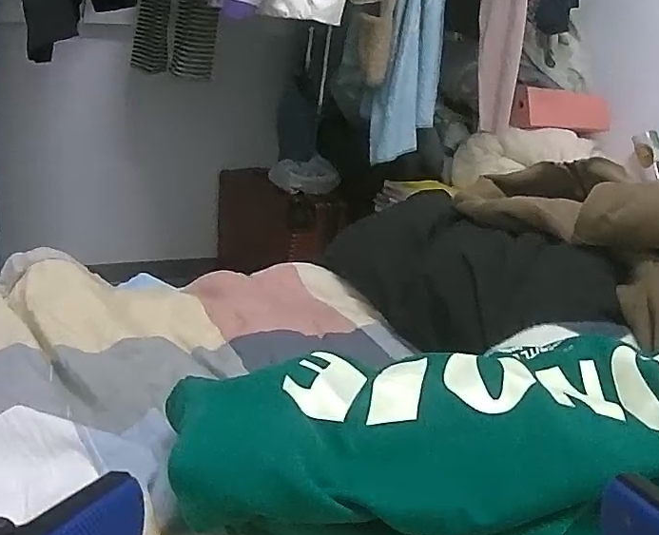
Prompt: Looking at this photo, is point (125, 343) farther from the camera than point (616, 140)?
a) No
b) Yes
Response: a)

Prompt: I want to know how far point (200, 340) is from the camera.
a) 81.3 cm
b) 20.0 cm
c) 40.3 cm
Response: a)

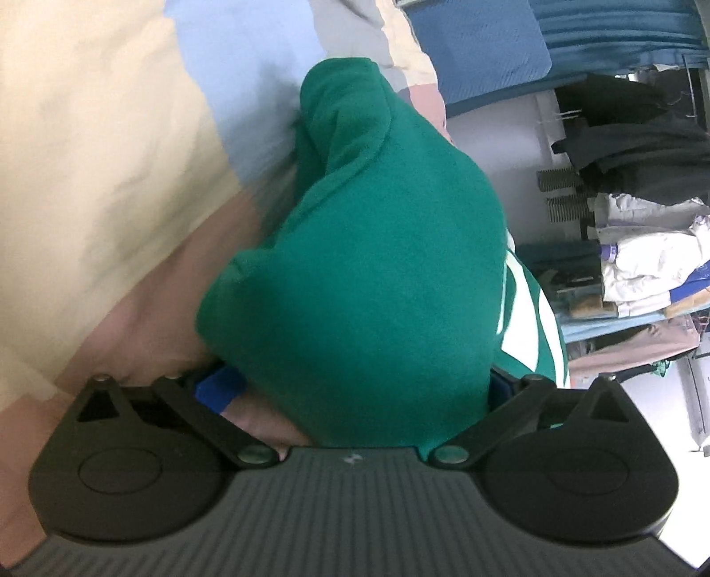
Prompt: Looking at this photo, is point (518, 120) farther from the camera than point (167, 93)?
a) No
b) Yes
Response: b)

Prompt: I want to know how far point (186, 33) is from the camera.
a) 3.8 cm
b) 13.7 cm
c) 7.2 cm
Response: b)

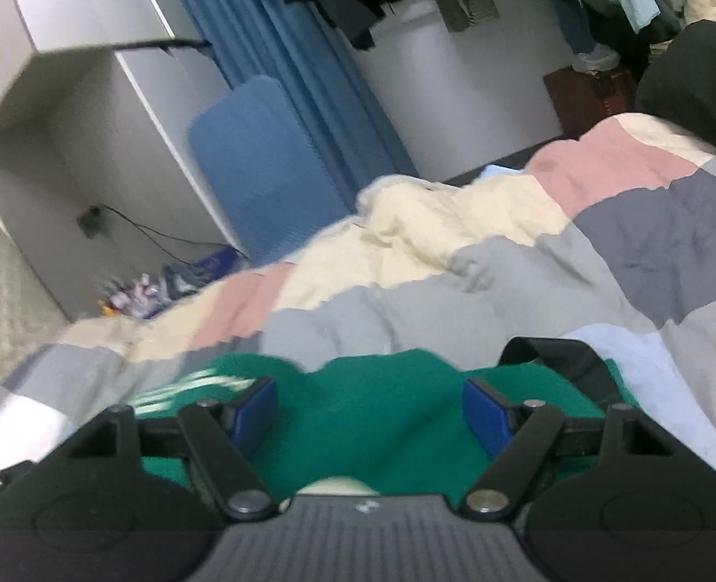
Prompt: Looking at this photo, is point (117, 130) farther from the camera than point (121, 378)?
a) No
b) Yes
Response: b)

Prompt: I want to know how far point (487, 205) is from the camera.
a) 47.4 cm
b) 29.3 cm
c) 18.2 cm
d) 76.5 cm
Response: a)

